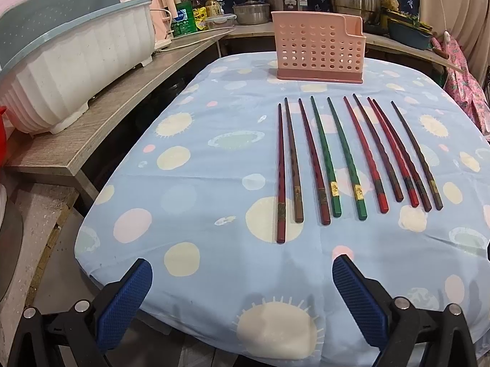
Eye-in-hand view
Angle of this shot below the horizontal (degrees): 47
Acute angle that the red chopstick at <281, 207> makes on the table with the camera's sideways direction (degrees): 84
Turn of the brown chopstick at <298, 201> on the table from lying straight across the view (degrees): 85
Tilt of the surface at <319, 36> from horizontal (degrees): 89
